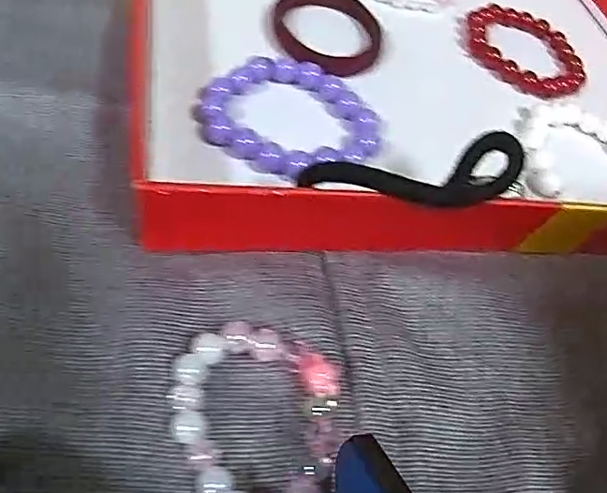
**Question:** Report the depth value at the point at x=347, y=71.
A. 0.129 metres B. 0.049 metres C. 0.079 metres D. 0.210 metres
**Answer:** D

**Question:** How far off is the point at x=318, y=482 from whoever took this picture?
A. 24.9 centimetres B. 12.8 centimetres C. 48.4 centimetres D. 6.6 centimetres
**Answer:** B

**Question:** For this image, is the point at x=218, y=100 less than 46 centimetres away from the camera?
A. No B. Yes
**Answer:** B

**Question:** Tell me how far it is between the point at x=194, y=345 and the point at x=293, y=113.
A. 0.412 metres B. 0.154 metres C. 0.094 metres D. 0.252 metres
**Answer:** C

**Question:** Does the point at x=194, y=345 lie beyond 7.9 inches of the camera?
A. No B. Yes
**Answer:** A

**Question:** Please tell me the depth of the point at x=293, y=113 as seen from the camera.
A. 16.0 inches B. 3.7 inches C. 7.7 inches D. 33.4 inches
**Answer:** C

